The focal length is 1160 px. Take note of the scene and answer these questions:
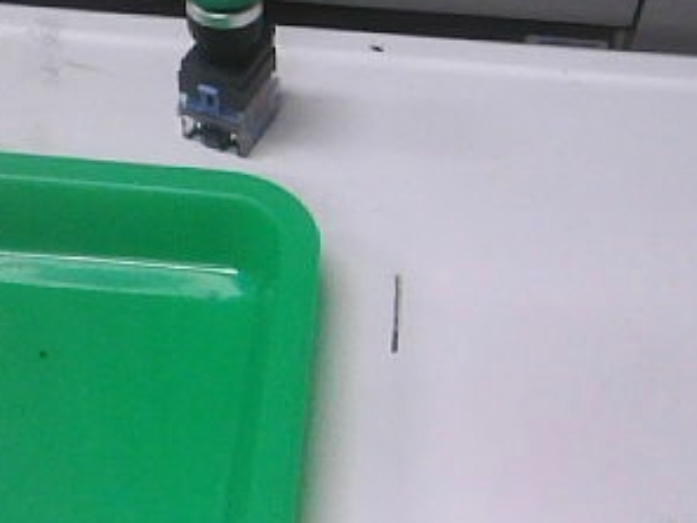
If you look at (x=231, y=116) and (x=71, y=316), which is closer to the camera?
(x=71, y=316)

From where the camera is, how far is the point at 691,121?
0.511 metres

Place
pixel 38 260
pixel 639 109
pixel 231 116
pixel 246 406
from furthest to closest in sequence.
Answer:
1. pixel 639 109
2. pixel 231 116
3. pixel 38 260
4. pixel 246 406

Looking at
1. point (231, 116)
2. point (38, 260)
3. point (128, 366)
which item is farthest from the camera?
point (231, 116)

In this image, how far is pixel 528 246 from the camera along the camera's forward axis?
1.496ft

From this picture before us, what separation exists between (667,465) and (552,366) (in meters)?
0.054

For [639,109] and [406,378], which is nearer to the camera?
[406,378]

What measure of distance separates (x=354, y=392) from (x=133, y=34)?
8.51 inches

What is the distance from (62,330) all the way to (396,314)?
12.0 centimetres

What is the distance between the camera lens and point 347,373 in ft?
1.338

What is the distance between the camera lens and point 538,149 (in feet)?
1.618

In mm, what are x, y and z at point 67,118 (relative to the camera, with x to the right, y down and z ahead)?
(-116, -58, 490)

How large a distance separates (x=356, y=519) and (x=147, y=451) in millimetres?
73

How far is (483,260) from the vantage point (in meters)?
0.449

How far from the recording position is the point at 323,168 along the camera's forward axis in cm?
47.9

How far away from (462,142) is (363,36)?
0.079 meters

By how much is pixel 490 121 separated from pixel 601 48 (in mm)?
79

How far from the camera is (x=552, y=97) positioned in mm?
517

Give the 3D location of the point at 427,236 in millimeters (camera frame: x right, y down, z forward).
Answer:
(31, -10, 456)

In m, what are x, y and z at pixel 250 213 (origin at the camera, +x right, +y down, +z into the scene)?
(-0.035, -0.017, 0.420)

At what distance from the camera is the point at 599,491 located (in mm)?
382

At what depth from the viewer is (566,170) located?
48.6cm

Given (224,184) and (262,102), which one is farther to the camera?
(262,102)
